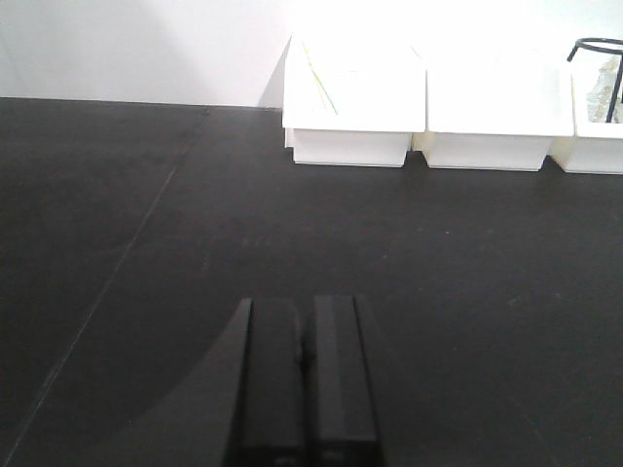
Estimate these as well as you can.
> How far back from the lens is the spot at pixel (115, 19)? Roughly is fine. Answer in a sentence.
Measured from the camera, the spot at pixel (115, 19) is 27 inches away.
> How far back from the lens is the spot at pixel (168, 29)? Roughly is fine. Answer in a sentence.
Measured from the camera, the spot at pixel (168, 29) is 27 inches away.
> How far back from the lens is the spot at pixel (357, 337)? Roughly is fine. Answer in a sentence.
Measured from the camera, the spot at pixel (357, 337) is 4 inches away.
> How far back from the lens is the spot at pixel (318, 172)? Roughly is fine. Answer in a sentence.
Measured from the camera, the spot at pixel (318, 172) is 21 inches away.
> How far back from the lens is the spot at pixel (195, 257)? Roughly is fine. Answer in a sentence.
Measured from the camera, the spot at pixel (195, 257) is 16 inches away.
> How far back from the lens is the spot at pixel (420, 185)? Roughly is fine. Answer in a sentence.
Measured from the camera, the spot at pixel (420, 185) is 21 inches away.
